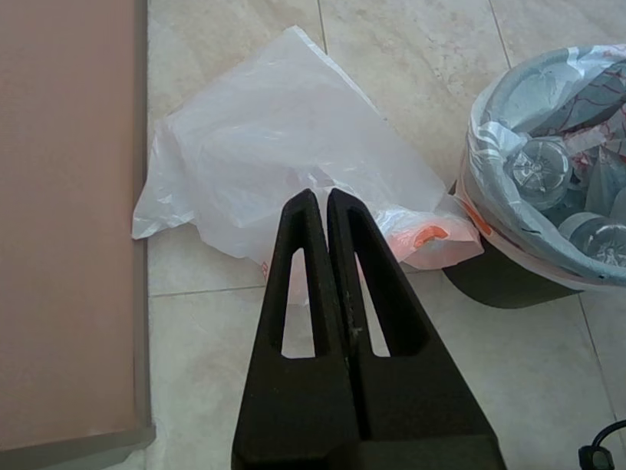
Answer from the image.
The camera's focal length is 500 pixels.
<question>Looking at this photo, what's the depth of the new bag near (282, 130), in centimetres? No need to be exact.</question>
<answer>55 cm</answer>
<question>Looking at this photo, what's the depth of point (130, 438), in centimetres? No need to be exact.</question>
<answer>52 cm</answer>
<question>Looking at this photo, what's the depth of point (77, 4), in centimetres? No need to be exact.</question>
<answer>54 cm</answer>
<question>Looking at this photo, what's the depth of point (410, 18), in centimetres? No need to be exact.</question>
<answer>88 cm</answer>
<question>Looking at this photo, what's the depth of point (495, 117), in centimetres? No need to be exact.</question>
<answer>48 cm</answer>
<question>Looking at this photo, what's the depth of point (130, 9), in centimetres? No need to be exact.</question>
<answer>75 cm</answer>
